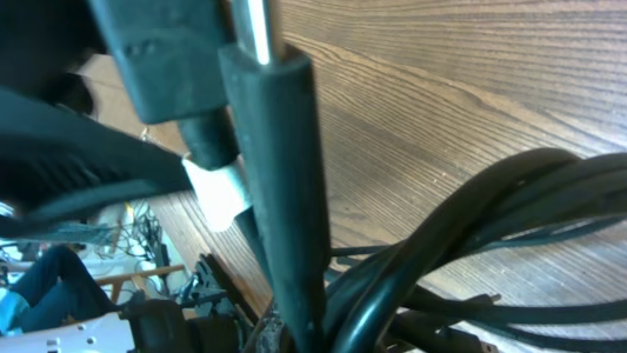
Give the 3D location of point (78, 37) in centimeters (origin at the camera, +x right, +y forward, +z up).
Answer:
(-9.1, 14.8, 5.4)

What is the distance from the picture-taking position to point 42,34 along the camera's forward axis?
13.5 centimetres

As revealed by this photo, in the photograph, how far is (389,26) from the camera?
1.395 feet

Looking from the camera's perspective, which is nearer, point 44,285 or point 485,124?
point 485,124

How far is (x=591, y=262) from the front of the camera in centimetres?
26.7

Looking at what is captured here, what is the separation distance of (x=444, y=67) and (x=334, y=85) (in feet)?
0.484

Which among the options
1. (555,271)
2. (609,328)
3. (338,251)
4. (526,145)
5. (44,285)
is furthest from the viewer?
(44,285)

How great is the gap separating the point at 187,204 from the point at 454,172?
508mm

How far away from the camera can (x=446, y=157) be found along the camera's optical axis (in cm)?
35.7

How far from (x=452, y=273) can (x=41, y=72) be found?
0.325 m

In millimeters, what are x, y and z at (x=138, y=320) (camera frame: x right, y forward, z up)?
(-180, 403, -148)

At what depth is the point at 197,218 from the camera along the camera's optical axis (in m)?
0.673

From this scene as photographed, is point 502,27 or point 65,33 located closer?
point 65,33

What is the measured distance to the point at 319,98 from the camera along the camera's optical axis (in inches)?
19.42

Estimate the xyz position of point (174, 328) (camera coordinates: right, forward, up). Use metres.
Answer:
(-0.148, 0.419, -0.163)

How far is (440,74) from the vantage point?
1.221 feet

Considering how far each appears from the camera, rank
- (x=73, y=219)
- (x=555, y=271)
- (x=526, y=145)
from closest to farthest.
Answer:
(x=73, y=219), (x=555, y=271), (x=526, y=145)

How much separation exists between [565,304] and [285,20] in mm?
496

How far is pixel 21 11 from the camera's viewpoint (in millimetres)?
126

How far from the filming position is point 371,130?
42.5cm

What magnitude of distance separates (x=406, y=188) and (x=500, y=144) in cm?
10.0

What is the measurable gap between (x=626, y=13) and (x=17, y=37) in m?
0.368

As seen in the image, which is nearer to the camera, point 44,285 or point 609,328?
point 609,328
